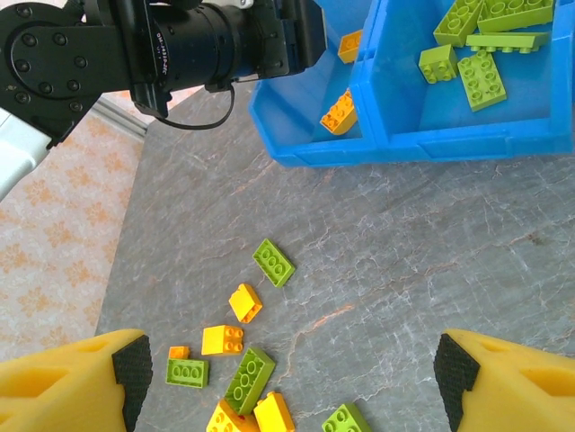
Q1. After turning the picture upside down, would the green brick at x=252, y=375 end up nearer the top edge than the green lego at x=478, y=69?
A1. yes

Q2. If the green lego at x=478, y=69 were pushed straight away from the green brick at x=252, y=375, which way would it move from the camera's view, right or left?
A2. right

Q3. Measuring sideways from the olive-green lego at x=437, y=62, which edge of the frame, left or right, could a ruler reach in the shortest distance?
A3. right

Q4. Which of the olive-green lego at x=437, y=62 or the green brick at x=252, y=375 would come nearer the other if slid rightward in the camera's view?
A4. the green brick

